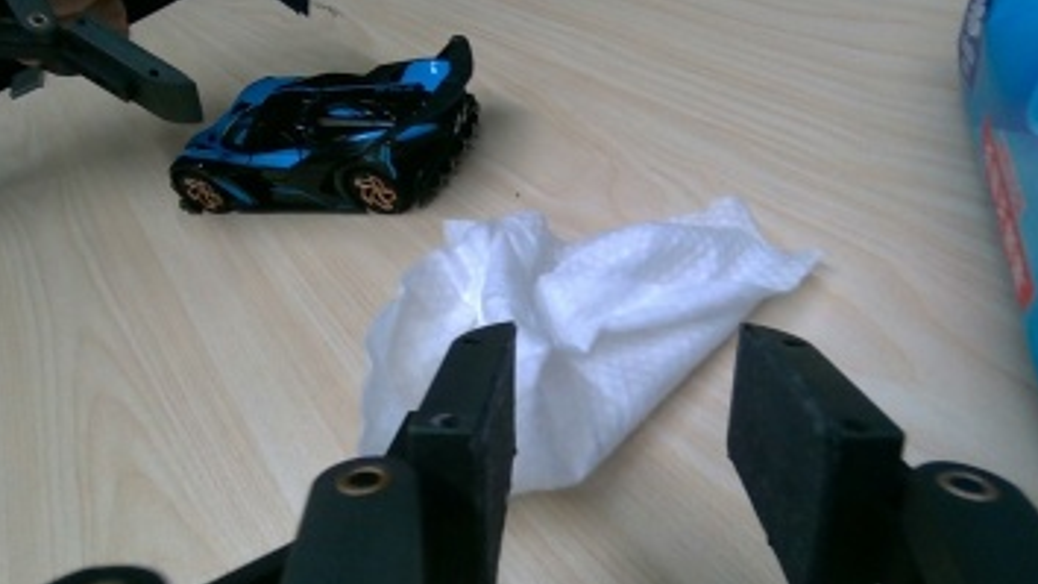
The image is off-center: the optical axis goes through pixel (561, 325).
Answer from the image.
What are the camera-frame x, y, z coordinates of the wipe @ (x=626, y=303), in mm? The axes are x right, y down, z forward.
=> [17, -6, 172]
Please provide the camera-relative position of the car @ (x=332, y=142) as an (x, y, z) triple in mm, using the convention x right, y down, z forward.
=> [-86, -68, 238]
